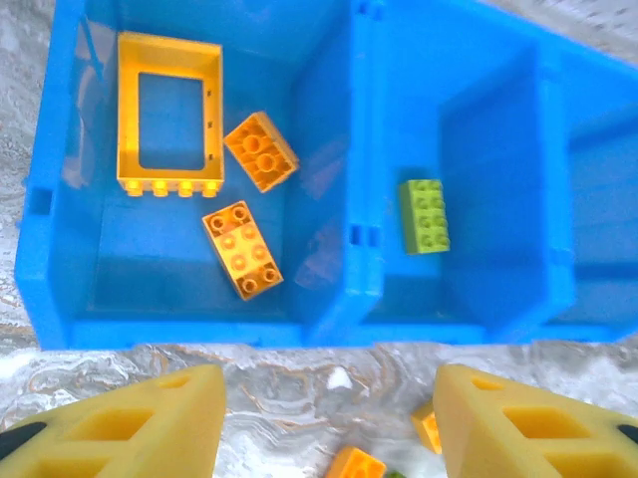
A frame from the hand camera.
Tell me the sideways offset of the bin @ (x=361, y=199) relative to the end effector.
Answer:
The lateral shift required before the jaws line up with the bin @ (x=361, y=199) is 17 mm right.
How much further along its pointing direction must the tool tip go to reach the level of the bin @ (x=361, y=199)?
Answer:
The approach depth from the fingertips to the bin @ (x=361, y=199) is about 131 mm.
